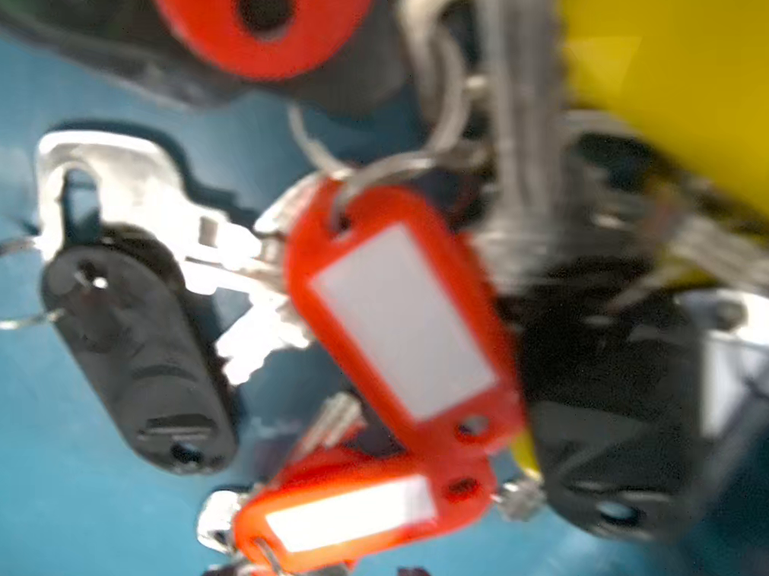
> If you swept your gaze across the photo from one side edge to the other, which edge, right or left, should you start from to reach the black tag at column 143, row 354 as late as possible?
right
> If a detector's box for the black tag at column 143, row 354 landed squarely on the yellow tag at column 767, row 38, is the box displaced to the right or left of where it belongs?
right
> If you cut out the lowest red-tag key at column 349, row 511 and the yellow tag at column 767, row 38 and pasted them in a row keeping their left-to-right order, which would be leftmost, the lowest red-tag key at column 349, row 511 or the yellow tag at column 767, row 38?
the lowest red-tag key
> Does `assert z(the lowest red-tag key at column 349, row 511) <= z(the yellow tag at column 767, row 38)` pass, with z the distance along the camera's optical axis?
no
